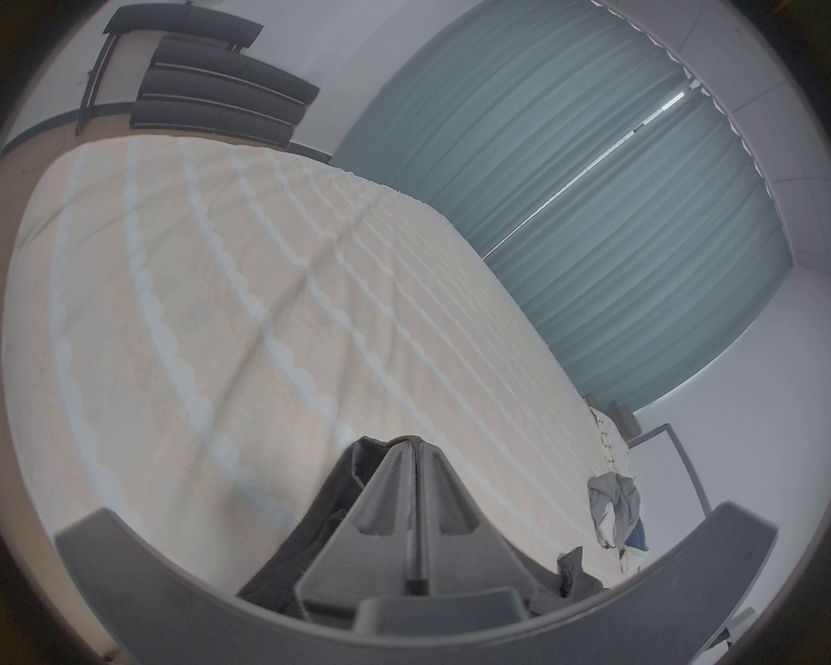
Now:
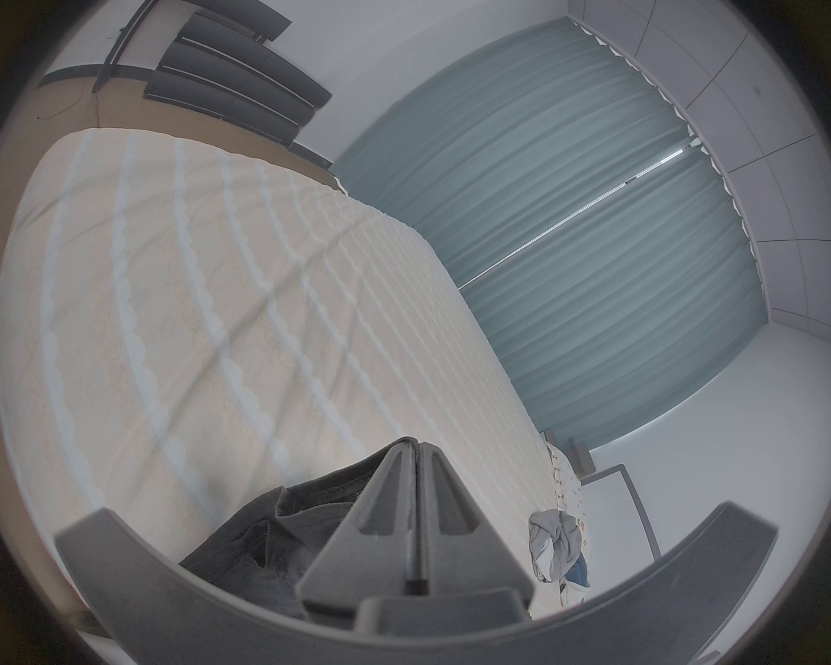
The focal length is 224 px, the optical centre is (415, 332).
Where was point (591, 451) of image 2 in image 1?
[635, 413]
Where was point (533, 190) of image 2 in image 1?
[543, 149]
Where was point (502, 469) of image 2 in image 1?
[558, 435]
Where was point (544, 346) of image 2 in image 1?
[577, 309]
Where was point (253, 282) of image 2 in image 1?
[288, 260]
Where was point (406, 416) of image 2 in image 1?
[464, 385]
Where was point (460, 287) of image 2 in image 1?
[484, 257]
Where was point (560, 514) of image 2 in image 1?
[616, 477]
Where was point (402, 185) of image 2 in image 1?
[408, 165]
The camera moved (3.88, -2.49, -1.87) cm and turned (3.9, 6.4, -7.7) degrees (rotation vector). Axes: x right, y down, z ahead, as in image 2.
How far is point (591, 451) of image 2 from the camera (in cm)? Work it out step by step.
Match in image 1: (635, 413)
Lens distortion: too large to triangulate
Depth ≈ 150.2 cm
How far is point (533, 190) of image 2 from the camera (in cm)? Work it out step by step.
Match in image 1: (543, 149)
Lens distortion: too large to triangulate
Depth ≈ 123.9 cm
